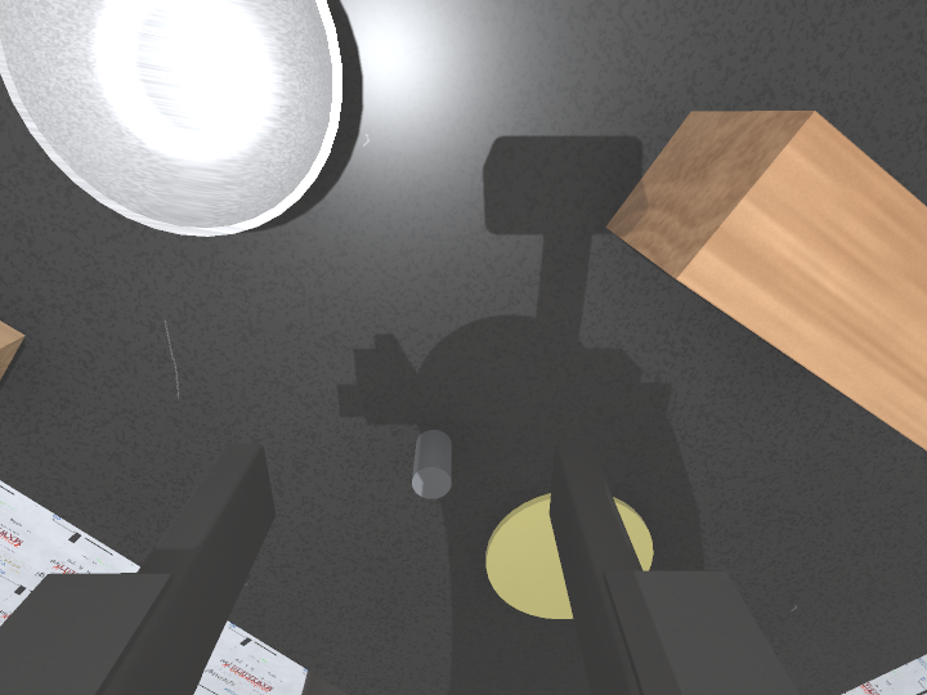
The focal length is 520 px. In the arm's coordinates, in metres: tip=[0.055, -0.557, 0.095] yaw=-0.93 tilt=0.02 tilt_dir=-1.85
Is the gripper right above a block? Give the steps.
Block: at (796, 249)
Where the gripper would land: (431, 297)
Gap right in the picture ≈ 0.103 m
Gap up in the picture ≈ 0.039 m
Picture right, in the arm's axes = (cos(yaw), sin(yaw)) = (cos(-0.93), sin(-0.93)) = (0.598, -0.802)
Picture up, in the arm's axes = (-sin(yaw), cos(yaw)) = (0.802, 0.598)
Move = gap right * picture right + gap up * picture up = 0.103 * (0.598, -0.802) + 0.039 * (0.802, 0.598) = (0.093, -0.059) m
Goal = tip + move = (0.055, -0.557) + (0.093, -0.059) = (0.148, -0.616) m
Length of the move = sqrt(0.093^2 + (-0.059)^2) = 0.110 m
Lined up (within 0.02 m)? 0.110 >= 0.02, so no
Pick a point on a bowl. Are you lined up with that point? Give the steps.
Bowl: at (178, 102)
Where the gripper would land: (431, 297)
Gap right in the picture ≈ -0.090 m
Gap up in the picture ≈ 0.076 m
Picture right, in the arm's axes = (cos(yaw), sin(yaw)) = (cos(-0.93), sin(-0.93)) = (0.598, -0.802)
Picture up, in the arm's axes = (-sin(yaw), cos(yaw)) = (0.802, 0.598)
Move = gap right * picture right + gap up * picture up = -0.090 * (0.598, -0.802) + 0.076 * (0.802, 0.598) = (0.007, 0.118) m
Goal = tip + move = (0.055, -0.557) + (0.007, 0.118) = (0.062, -0.439) m
Length of the move = sqrt(0.007^2 + 0.118^2) = 0.118 m
Lined up (within 0.02 m)? 0.118 >= 0.02, so no
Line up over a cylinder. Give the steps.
Cylinder: at (433, 465)
Where the gripper would land: (431, 297)
Gap right in the picture ≈ 0.000 m
Gap up in the picture ≈ -0.066 m
Picture right, in the arm's axes = (cos(yaw), sin(yaw)) = (cos(-0.93), sin(-0.93)) = (0.598, -0.802)
Picture up, in the arm's axes = (-sin(yaw), cos(yaw)) = (0.802, 0.598)
Move = gap right * picture right + gap up * picture up = 0.000 * (0.598, -0.802) + (-0.066) * (0.802, 0.598) = (-0.053, -0.039) m
Goal = tip + move = (0.055, -0.557) + (-0.053, -0.039) = (0.002, -0.596) m
Length of the move = sqrt((-0.053)^2 + (-0.039)^2) = 0.066 m
Lined up before moving (within 0.02 m)? 0.066 >= 0.02, so no
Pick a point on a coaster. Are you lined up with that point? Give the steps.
Coaster: at (536, 560)
Where the gripper would land: (431, 297)
Gap right in the picture ≈ 0.054 m
Gap up in the picture ≈ -0.148 m
Picture right, in the arm's axes = (cos(yaw), sin(yaw)) = (cos(-0.93), sin(-0.93)) = (0.598, -0.802)
Picture up, in the arm's axes = (-sin(yaw), cos(yaw)) = (0.802, 0.598)
Move = gap right * picture right + gap up * picture up = 0.054 * (0.598, -0.802) + (-0.148) * (0.802, 0.598) = (-0.086, -0.132) m
Goal = tip + move = (0.055, -0.557) + (-0.086, -0.132) = (-0.031, -0.689) m
Length of the move = sqrt((-0.086)^2 + (-0.132)^2) = 0.158 m
Lined up (within 0.02 m)? 0.158 >= 0.02, so no
